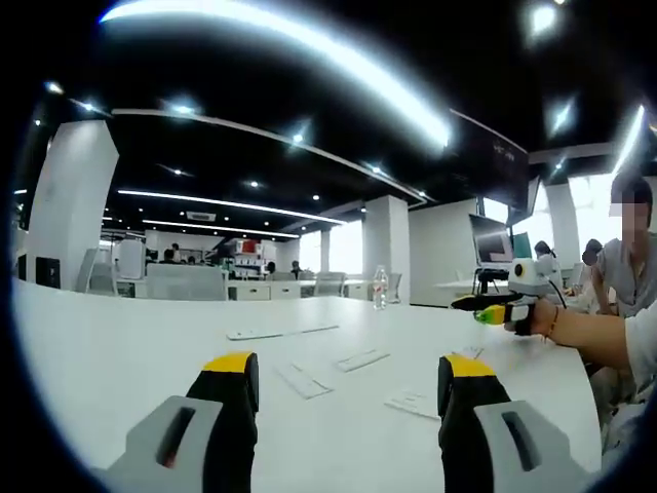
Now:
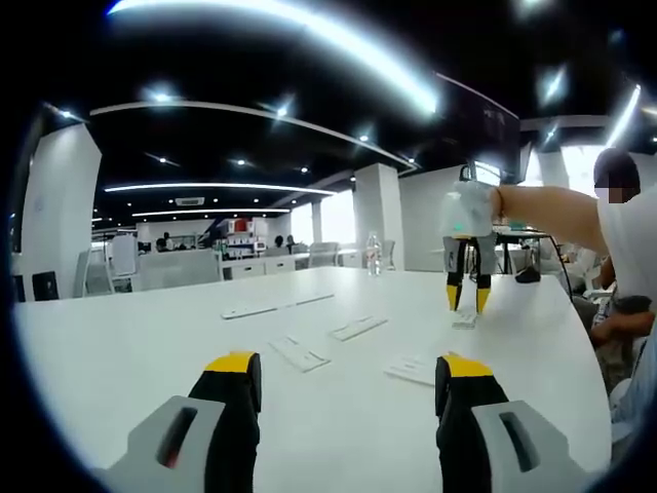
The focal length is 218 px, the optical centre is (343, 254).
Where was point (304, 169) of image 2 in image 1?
[315, 197]
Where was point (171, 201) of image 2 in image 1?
[182, 213]
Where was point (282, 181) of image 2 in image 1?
[293, 206]
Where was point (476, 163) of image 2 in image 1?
[485, 199]
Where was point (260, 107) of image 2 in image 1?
[275, 130]
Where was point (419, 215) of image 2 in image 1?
[426, 248]
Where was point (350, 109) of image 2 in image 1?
[363, 140]
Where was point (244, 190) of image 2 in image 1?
[256, 212]
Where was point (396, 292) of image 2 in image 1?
[401, 326]
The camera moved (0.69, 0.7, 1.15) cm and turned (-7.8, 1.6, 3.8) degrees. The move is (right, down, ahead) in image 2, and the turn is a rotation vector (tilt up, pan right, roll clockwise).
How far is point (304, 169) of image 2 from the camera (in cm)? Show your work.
Same point in image 1: (315, 197)
Lens distortion: small
Without the rotation = (315, 197) rotated by (7.8, -1.6, -3.8) degrees = (302, 166)
Disparity in y = 166 - 169 = -3 px, too small to triangulate
Estimated depth ≈ 454.3 cm
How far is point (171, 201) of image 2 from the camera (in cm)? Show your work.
Same point in image 1: (182, 213)
Lens distortion: too large to triangulate
Estimated depth ≈ 446.0 cm
